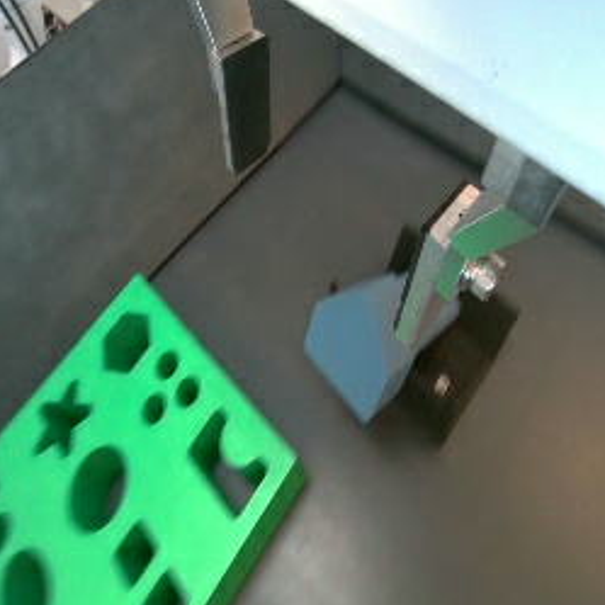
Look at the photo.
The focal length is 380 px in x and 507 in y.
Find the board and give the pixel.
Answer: column 115, row 453
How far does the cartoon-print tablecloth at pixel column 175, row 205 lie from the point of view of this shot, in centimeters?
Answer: I can't see the cartoon-print tablecloth here.
